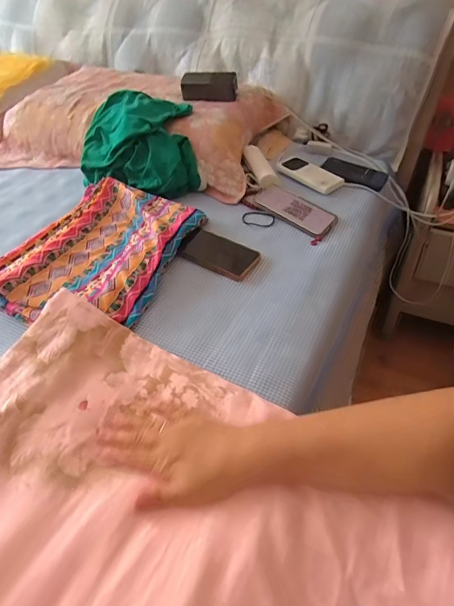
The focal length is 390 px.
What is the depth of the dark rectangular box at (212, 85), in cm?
93.2
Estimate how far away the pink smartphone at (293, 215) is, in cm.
78.5
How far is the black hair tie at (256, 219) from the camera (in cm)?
78.7
